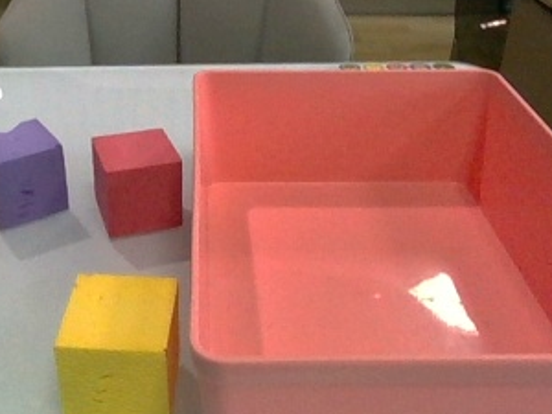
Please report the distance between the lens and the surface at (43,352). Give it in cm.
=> 45.8
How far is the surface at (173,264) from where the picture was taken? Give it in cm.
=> 54.4
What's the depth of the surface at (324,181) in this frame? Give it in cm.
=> 64.9
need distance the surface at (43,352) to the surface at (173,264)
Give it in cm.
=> 12.3
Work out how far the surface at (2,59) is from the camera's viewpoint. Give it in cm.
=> 92.6
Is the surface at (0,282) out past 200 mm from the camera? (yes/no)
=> Yes.
